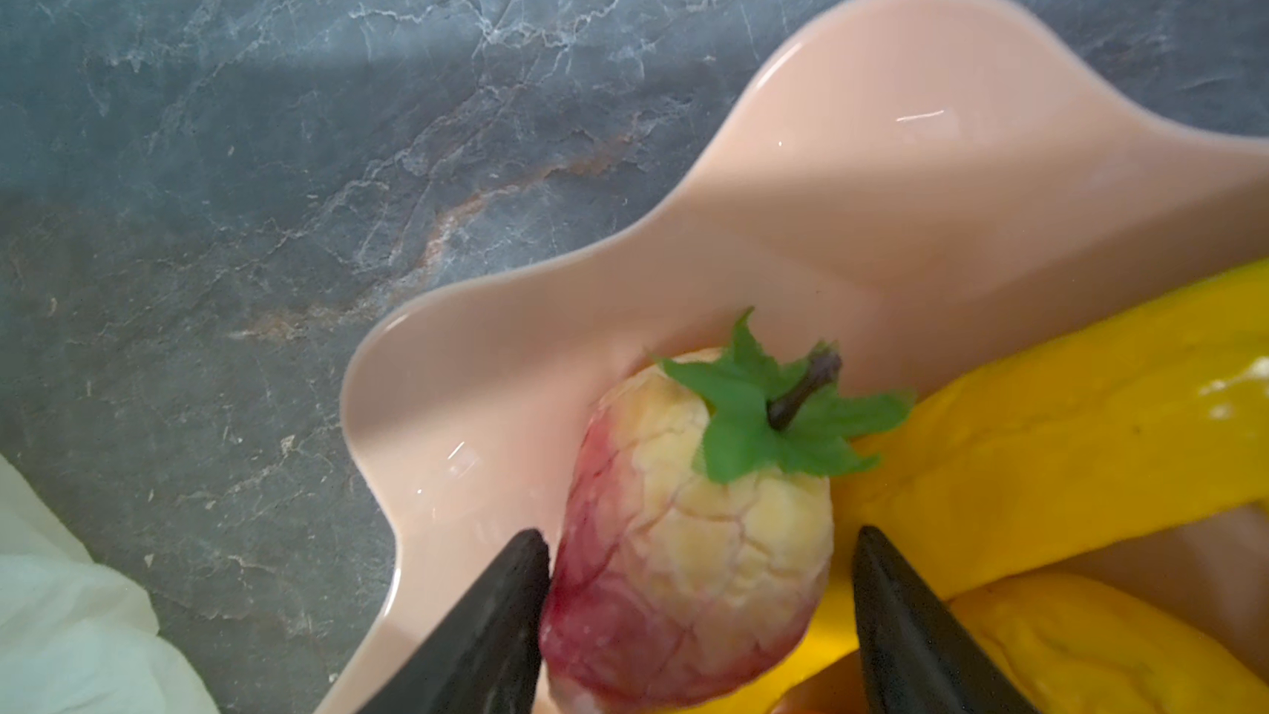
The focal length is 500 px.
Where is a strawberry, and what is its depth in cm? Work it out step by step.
Pixel: (694, 548)
Opposite edges: (574, 474), (823, 591)
Size in pixels = √((823 − 574)² + (591 − 474)²) = 275 px
Real size ≈ 4.3 cm
Distance from the camera = focal length × real size ÷ size in pixels = 500 × 4.3 ÷ 275 = 7.8 cm
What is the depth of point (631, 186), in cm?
15.4
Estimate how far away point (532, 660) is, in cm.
8.0
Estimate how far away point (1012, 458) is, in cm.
8.0
